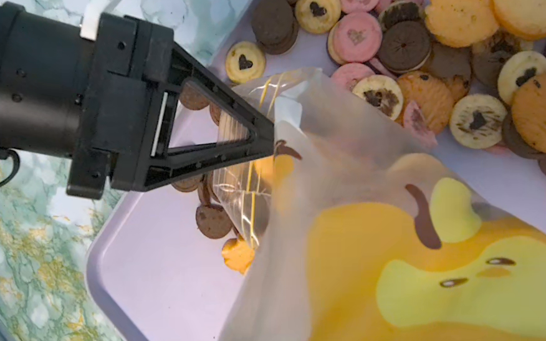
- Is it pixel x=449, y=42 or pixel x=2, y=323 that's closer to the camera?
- Pixel x=449, y=42.
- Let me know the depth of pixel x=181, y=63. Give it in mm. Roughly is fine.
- 185 millimetres.
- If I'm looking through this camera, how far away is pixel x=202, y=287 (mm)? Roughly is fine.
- 322 millimetres.
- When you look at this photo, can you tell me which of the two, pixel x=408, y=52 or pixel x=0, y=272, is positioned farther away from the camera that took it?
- Pixel x=0, y=272.
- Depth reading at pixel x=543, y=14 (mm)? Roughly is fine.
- 263 millimetres.
